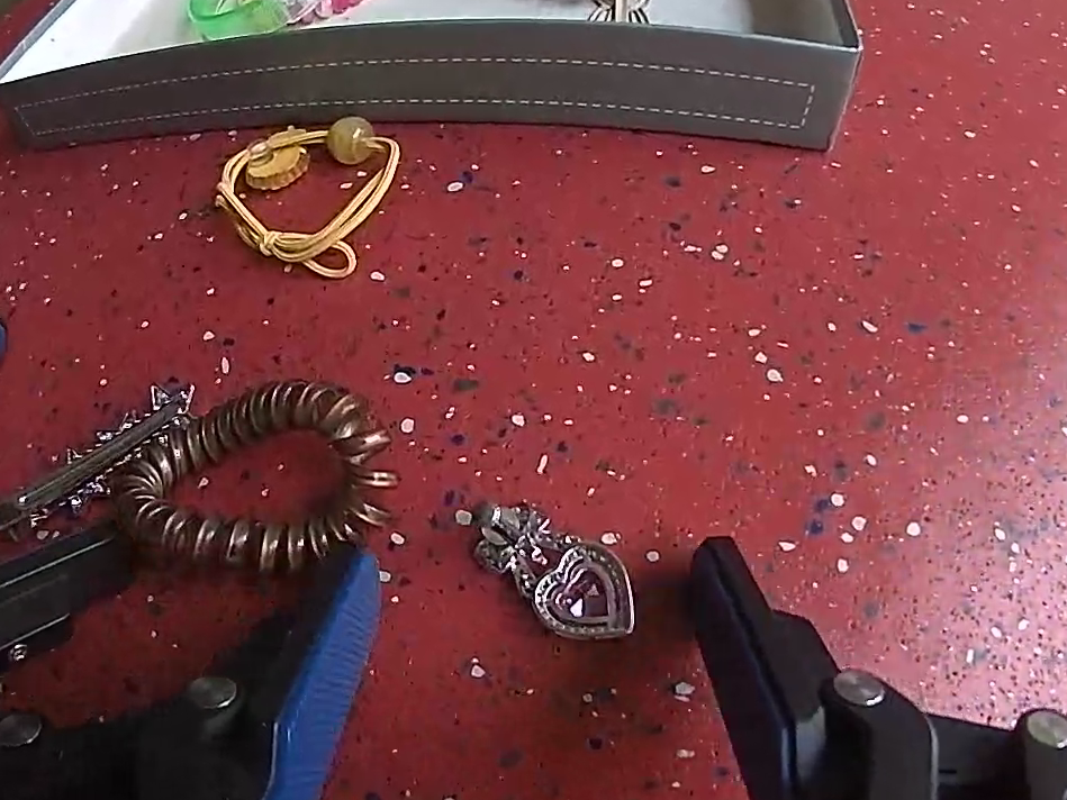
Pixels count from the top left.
Question: teleop here, will the silver charm at pixel (577, 588) fit between the pads at 36 mm open? (Y/N)
Answer: Y

Question: Now determine: the silver charm at pixel (577, 588) or the tray, which is farther from the camera?
Answer: The tray

Question: longest dimension the silver charm at pixel (577, 588)
Measure in millimetres. A rough figure will do.
Answer: Roughly 33 mm

